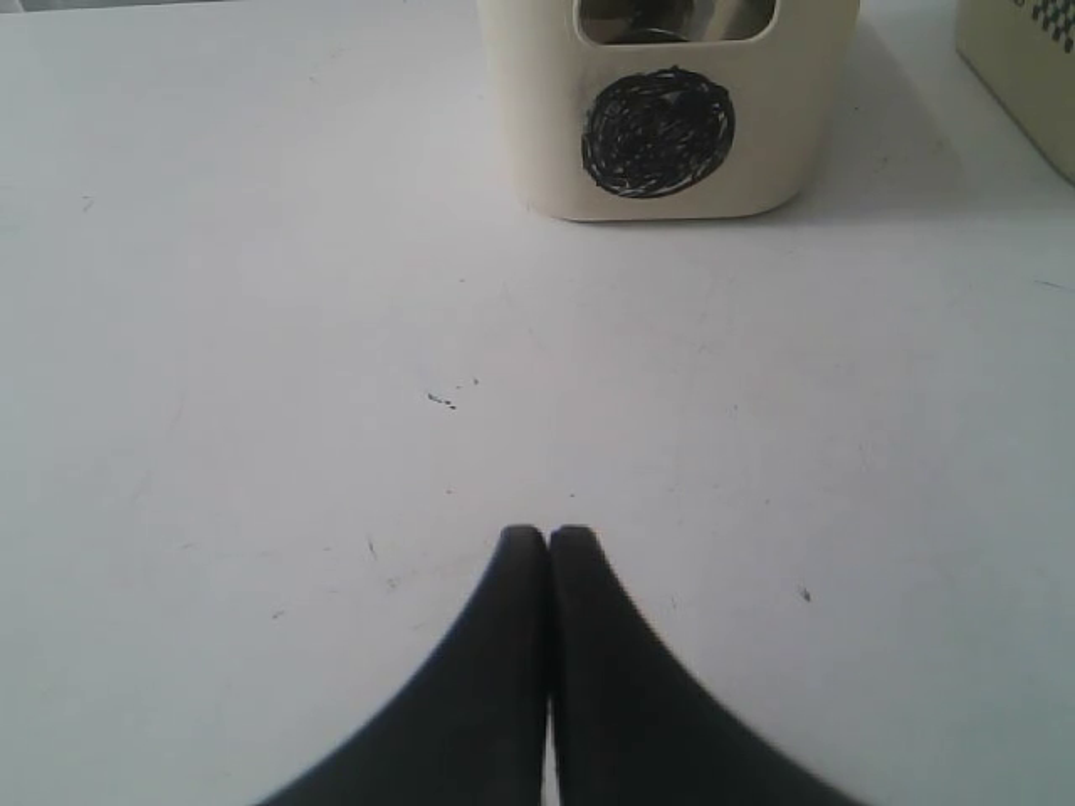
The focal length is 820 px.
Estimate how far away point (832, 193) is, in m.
0.417
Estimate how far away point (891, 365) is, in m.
0.326
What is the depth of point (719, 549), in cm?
26.4
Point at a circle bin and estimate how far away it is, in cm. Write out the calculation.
Pixel: (644, 118)
Edge pixels: (499, 109), (828, 109)
Span in pixels = 828 - 499 = 329 px
Physical span ~ 14.3 cm
Distance = focal length * physical span / span in pixels = 820 * 14.3 / 329 = 35.6 cm
